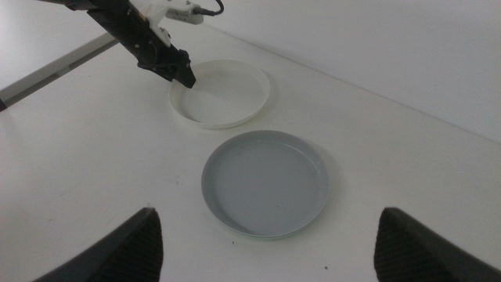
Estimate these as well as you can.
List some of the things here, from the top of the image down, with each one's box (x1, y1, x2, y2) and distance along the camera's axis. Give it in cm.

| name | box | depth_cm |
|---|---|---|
| white plate | [169, 60, 270, 128] | 67.3 |
| gray plate | [201, 131, 329, 237] | 52.5 |

